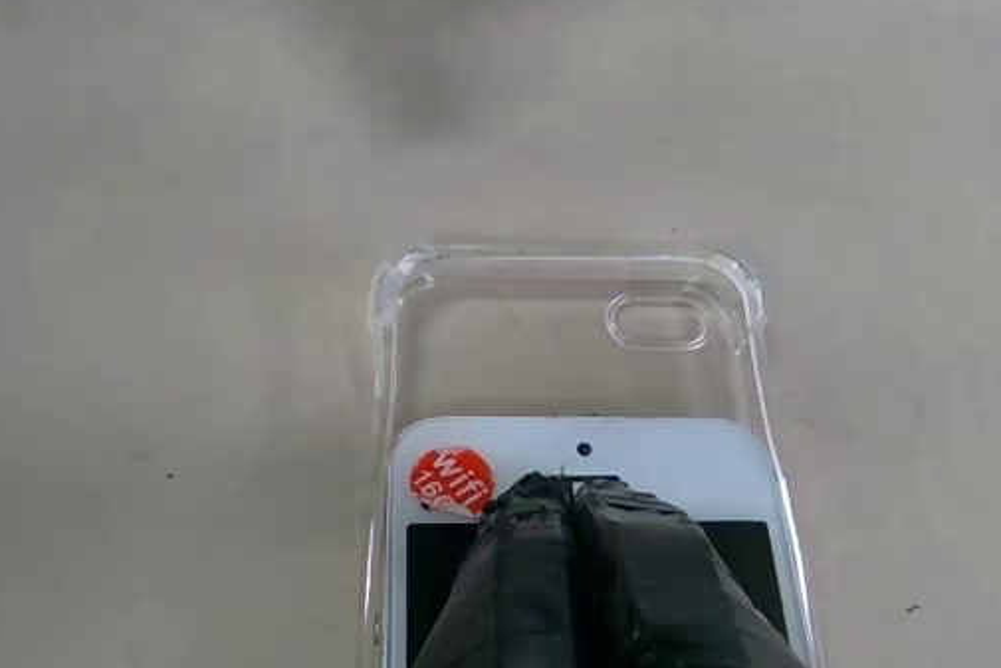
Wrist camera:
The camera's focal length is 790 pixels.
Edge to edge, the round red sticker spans 0.4 in.
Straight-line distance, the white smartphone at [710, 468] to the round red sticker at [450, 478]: 1.4 in.
